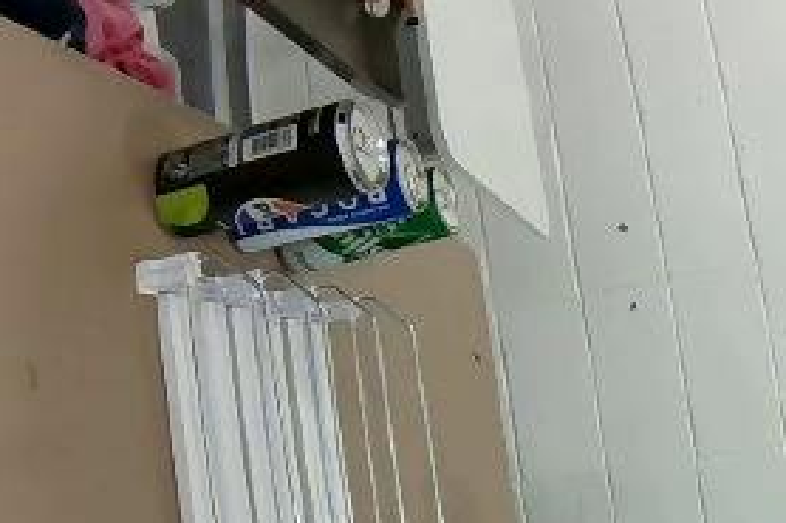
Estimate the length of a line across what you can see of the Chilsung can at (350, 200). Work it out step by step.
Real span ≈ 13.4 cm
Edge pixels: (240, 248), (422, 169)
Span in the image = √((422 - 240)² + (248 - 169)²) = 198 px
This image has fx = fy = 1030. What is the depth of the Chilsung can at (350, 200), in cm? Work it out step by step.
Depth = focal length × real span / span in the image = 1030 × 13.4 / 198 = 69.7 cm
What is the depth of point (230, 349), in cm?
63.3
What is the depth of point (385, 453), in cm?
86.8
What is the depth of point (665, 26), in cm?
216.3
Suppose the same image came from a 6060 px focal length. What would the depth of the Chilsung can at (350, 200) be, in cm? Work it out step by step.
Depth = focal length × real span / span in the image = 6060 × 13.4 / 198 = 410.1 cm
